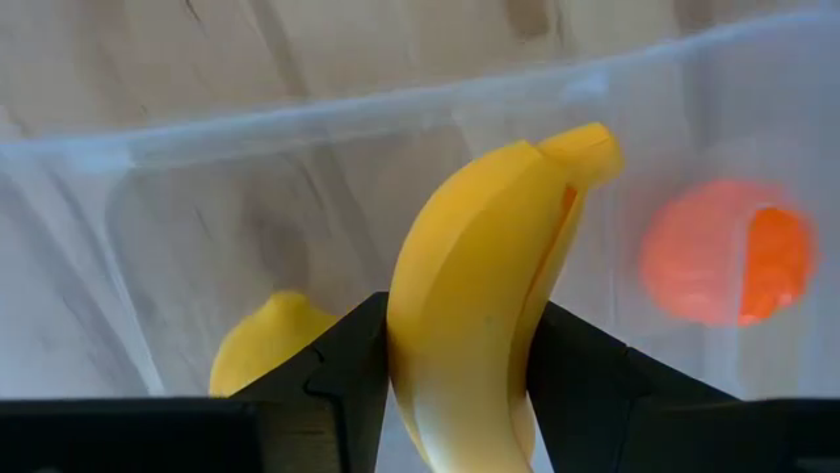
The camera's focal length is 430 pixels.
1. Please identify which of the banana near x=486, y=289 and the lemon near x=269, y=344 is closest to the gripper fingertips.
the banana
